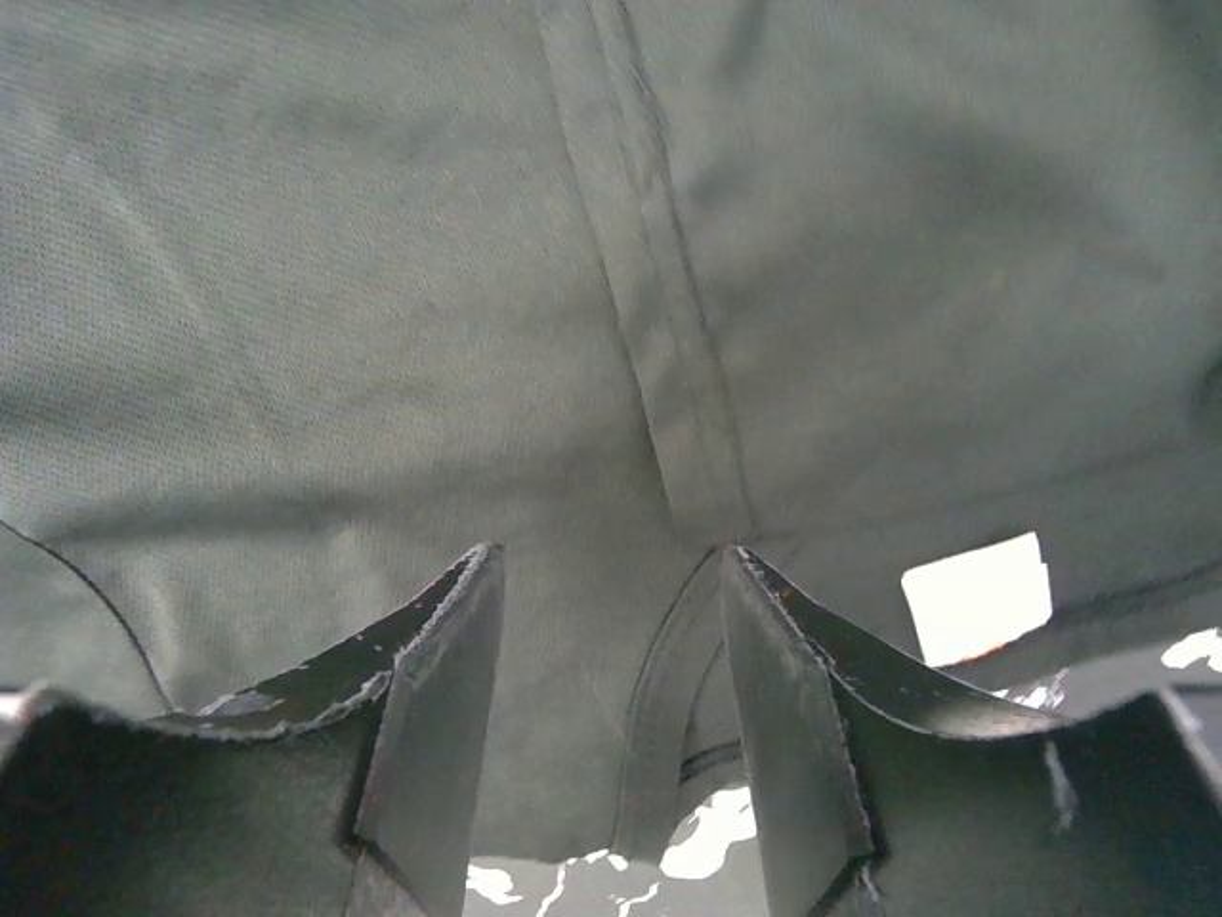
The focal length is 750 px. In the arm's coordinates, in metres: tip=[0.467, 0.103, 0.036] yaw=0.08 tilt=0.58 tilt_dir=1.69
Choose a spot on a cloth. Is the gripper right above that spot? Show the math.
Cloth: pixel (384, 287)
Spot straight below the gripper: (613, 517)
Error right in the image ≈ -0.049 m
Error up in the image ≈ 0.052 m
Image right, in the arm's axes = (cos(yaw), sin(yaw)) = (cos(0.08), sin(0.08)) = (0.997, 0.080)
Image up, in the arm's axes = (-sin(yaw), cos(yaw)) = (-0.080, 0.997)
Move = error right × image right + error up × image up = -0.049 × (0.997, 0.080) + 0.052 × (-0.080, 0.997) = (-0.053, 0.048) m
Target = tip + move = (0.467, 0.103) + (-0.053, 0.048) = (0.414, 0.151) m
Length of the move = √((-0.053)² + 0.048²) = 0.072 m
Lined up (within 0.02 m)? 0.072 ≥ 0.02, so no
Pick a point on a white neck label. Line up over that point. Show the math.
White neck label: pixel (974, 598)
Spot straight below the gripper: (613, 517)
Error right in the image ≈ 0.086 m
Error up in the image ≈ -0.020 m
Image right, in the arm's axes = (cos(yaw), sin(yaw)) = (cos(0.08), sin(0.08)) = (0.997, 0.080)
Image up, in the arm's axes = (-sin(yaw), cos(yaw)) = (-0.080, 0.997)
Move = error right × image right + error up × image up = 0.086 × (0.997, 0.080) + (-0.020) × (-0.080, 0.997) = (0.087, -0.013) m
Target = tip + move = (0.467, 0.103) + (0.087, -0.013) = (0.554, 0.090) m
Length of the move = √(0.087² + (-0.013)²) = 0.088 m
Lined up to begin with (within 0.02 m)? 0.088 ≥ 0.02, so no
